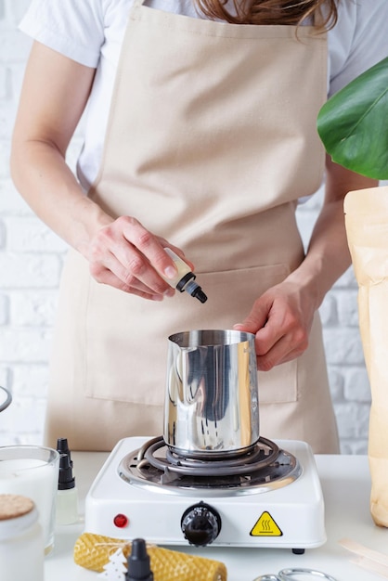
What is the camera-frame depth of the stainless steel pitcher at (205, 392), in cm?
78.1
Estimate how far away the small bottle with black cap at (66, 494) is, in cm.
81.8
